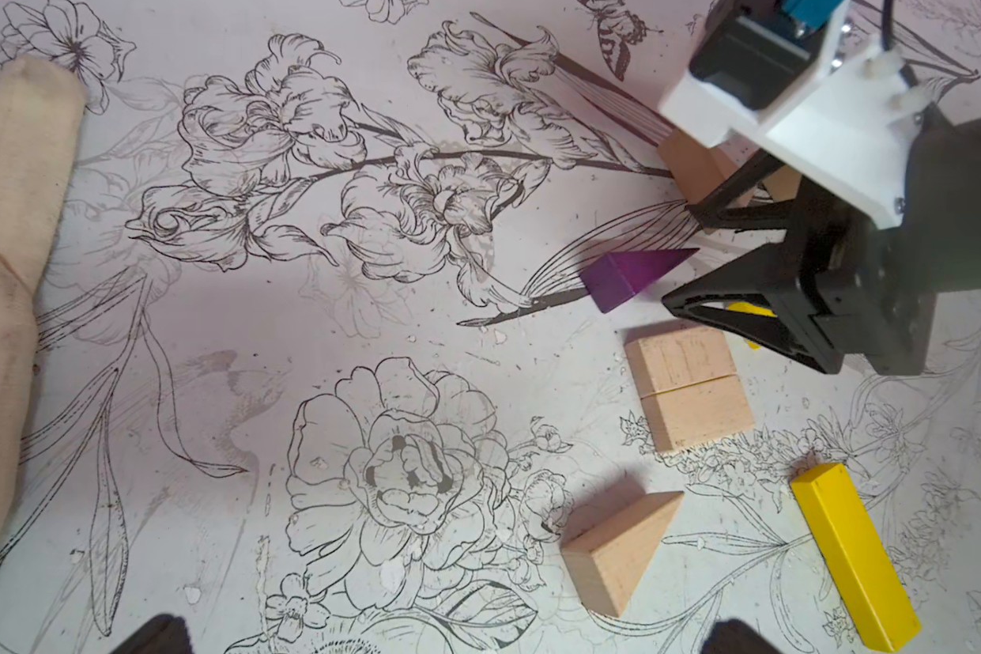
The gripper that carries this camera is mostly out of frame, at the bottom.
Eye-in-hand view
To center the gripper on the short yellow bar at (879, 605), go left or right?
right
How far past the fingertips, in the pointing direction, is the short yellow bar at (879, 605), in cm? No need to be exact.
~14cm
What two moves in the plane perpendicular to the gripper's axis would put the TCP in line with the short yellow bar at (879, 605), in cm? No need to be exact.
right by 23cm / down by 16cm
